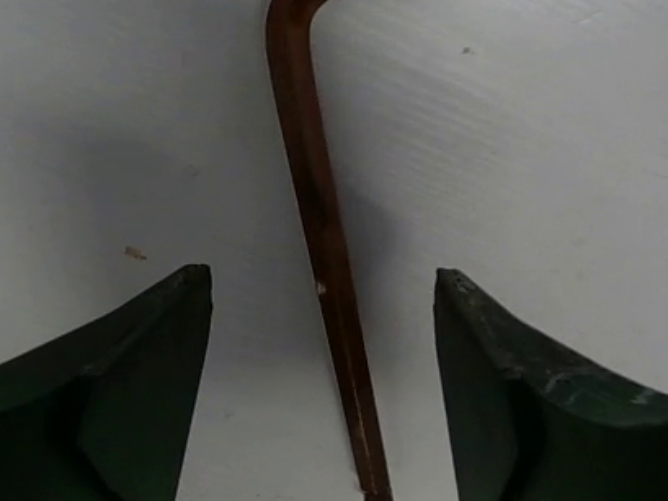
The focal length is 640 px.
### does pixel x=526, y=408 sit closer to the lens than pixel x=178, y=160 does
True or false?
True.

### From pixel x=521, y=98, how far is pixel x=178, y=160? Give it in millimeters.
I get 90 mm.

### Is pixel x=407, y=348 nearer the camera than pixel x=20, y=100 is? True or false?
False.

### depth of pixel x=268, y=128
Give it in millimeters.
Pixel x=268, y=128 sits about 164 mm away.

### So how far away from us is pixel x=227, y=438 in this picture? Give it in millimeters.
Maybe 216 mm.

### Is pixel x=521, y=98 less than 80 mm out from the lens? True or false?
False.

### So how far is pixel x=526, y=408 from pixel x=227, y=438? Give it in millimeters.
Approximately 159 mm.

